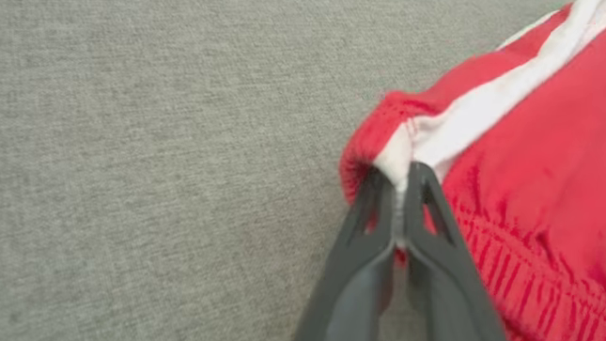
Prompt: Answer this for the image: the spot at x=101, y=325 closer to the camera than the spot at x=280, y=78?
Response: yep

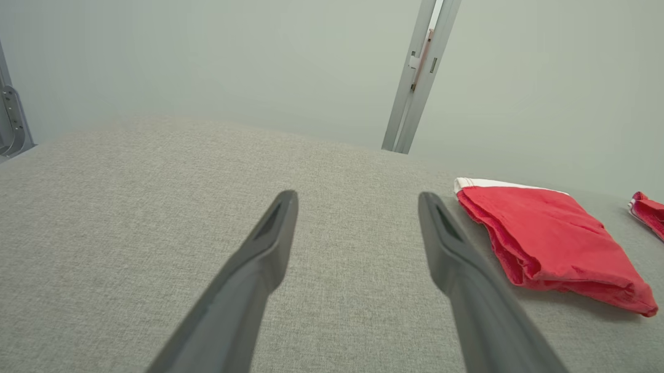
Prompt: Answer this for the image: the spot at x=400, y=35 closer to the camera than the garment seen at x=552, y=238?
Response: nope

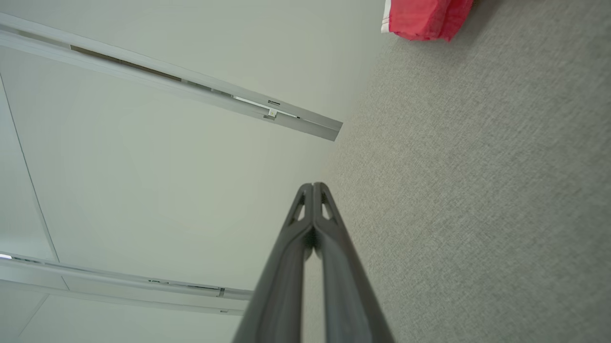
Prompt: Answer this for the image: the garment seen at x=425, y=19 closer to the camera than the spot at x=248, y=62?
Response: yep

